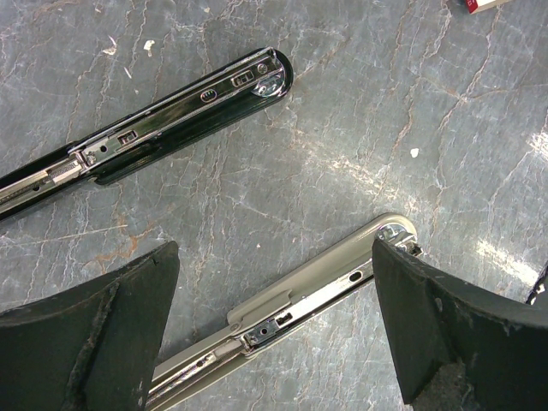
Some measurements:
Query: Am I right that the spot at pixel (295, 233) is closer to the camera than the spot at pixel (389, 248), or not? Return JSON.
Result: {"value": false}
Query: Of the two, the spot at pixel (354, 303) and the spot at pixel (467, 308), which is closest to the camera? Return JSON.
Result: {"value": "spot at pixel (467, 308)"}
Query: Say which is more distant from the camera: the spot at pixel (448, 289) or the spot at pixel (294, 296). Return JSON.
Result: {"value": "spot at pixel (294, 296)"}
